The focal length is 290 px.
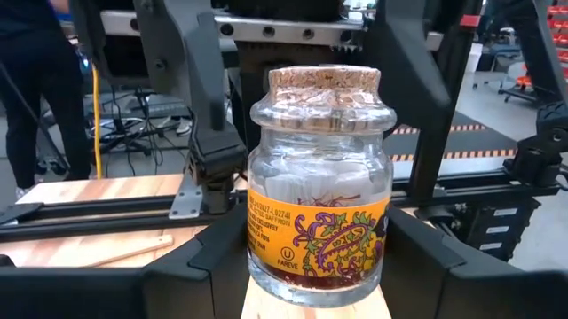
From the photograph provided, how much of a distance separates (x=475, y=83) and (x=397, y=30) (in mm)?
5958

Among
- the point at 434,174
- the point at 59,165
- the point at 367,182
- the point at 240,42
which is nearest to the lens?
the point at 367,182

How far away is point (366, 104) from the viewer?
6.7cm

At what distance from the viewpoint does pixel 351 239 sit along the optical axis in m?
0.069

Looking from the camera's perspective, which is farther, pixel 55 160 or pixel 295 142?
pixel 55 160

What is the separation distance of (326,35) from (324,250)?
115 millimetres

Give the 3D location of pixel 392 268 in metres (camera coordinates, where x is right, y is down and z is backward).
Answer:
(0.030, 0.030, -0.082)

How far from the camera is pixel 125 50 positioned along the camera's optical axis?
14.1 centimetres

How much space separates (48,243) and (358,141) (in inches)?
22.74

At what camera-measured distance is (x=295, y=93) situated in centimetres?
6.6

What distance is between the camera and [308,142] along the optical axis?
0.067m

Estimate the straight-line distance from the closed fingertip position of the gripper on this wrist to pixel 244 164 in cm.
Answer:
35.3

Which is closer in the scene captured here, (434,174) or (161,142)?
(434,174)

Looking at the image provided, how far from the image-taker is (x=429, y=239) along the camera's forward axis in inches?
2.79

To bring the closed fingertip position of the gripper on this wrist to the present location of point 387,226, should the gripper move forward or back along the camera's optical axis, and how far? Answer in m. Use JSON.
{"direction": "back", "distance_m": 0.027}

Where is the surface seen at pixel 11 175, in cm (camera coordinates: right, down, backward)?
(-208.5, 10.2, -216.4)

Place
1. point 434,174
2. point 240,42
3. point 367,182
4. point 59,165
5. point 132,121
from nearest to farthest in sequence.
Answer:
point 367,182, point 240,42, point 434,174, point 59,165, point 132,121

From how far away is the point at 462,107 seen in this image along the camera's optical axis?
4031 mm

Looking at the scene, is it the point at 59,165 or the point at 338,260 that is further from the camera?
the point at 59,165

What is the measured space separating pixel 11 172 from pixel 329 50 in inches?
118.06

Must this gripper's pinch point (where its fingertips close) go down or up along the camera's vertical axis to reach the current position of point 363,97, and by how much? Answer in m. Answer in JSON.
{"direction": "up", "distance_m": 0.034}

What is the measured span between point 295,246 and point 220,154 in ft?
1.208

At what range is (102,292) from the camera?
0.114ft

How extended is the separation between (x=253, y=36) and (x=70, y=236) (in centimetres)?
51.2

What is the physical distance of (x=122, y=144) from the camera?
2508mm

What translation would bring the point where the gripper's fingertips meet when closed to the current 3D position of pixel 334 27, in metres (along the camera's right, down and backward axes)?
(0.014, -0.087, -0.034)

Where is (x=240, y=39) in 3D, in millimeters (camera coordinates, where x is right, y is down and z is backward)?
(-22, -60, -140)
